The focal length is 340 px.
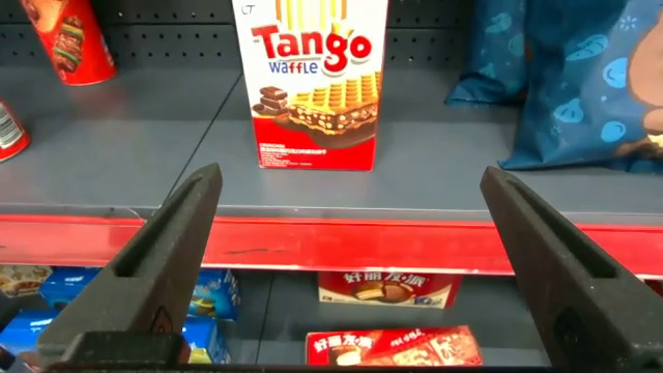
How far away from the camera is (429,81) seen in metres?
0.47

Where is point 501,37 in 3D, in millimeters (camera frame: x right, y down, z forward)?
(186, -163, 362)

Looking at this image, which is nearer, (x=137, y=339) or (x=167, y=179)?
(x=137, y=339)

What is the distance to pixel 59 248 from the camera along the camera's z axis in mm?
288

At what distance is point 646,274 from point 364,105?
0.884 ft

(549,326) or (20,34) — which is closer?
(549,326)

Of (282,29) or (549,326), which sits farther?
(282,29)

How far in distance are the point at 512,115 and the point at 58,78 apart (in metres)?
0.60

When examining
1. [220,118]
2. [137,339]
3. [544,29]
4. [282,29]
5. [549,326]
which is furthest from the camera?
[220,118]

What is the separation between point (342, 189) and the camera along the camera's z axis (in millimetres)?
295

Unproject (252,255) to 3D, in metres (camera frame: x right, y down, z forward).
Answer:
(-0.064, 0.055, 0.282)

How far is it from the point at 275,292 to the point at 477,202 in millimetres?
550

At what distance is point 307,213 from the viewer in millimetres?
275

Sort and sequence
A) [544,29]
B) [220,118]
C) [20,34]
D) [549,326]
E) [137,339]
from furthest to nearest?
[20,34]
[220,118]
[544,29]
[549,326]
[137,339]

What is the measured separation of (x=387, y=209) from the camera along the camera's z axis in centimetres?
27.1

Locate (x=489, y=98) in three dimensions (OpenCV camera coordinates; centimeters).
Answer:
(19.0, -10.7, 39.9)

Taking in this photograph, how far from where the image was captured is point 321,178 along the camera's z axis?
12.21 inches

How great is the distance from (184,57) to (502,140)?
0.45 metres

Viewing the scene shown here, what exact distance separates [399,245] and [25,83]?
0.55 meters

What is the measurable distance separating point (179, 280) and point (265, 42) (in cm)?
21.0

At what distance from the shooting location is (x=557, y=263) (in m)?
0.08

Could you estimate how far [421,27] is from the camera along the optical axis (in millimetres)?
480

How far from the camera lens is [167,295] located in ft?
0.27
